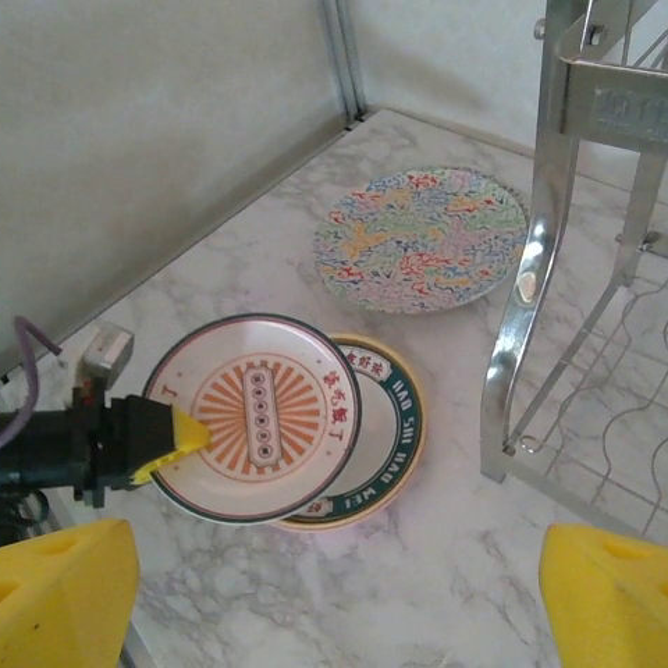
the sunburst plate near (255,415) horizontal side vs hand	left
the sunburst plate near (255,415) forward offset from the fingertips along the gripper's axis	12.3 in
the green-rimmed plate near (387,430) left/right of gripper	right
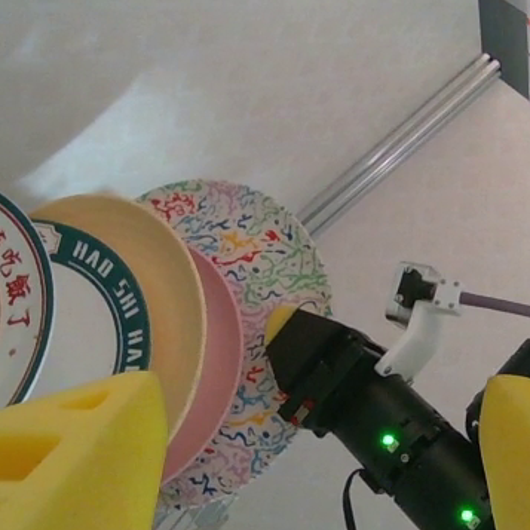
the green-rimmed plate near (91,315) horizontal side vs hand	left
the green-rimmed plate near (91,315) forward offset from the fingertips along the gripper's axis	8.5 in
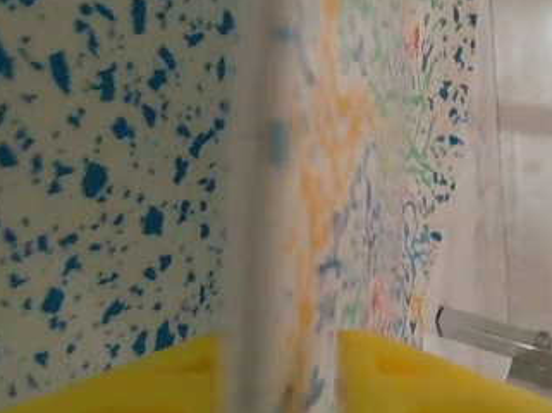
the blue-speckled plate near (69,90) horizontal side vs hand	left
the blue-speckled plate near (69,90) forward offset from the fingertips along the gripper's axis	1.4 in
